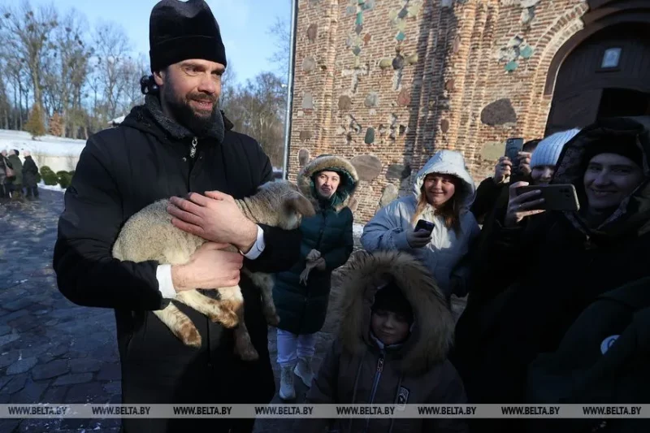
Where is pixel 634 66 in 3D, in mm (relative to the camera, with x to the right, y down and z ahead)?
(5849, -2844, 5980)

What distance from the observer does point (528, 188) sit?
6.35 feet

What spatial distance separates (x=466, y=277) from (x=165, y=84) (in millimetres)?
2535

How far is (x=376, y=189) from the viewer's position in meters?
9.24

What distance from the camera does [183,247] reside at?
4.82 feet

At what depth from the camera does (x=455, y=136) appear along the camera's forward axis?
7.73 metres

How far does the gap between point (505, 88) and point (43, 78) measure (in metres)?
44.0

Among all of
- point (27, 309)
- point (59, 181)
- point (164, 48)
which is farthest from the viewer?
point (59, 181)

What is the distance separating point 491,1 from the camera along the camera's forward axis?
7145 mm

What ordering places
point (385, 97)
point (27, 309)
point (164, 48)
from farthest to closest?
point (385, 97) → point (27, 309) → point (164, 48)

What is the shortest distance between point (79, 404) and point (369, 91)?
29.3ft

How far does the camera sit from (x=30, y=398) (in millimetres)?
2939

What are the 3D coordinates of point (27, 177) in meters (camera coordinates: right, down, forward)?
(-11.72, -1.53, 12.44)

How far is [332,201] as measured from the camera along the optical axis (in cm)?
324

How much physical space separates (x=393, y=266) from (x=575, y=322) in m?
0.90

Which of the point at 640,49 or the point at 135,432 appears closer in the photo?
the point at 135,432

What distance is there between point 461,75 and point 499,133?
166 cm

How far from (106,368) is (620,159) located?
4732 millimetres

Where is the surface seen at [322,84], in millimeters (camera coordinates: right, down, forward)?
(-62, -4066, 9703)

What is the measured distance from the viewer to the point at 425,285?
191 centimetres

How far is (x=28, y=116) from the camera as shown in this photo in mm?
33500

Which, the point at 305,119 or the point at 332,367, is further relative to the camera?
the point at 305,119

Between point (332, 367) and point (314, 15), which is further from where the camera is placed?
point (314, 15)
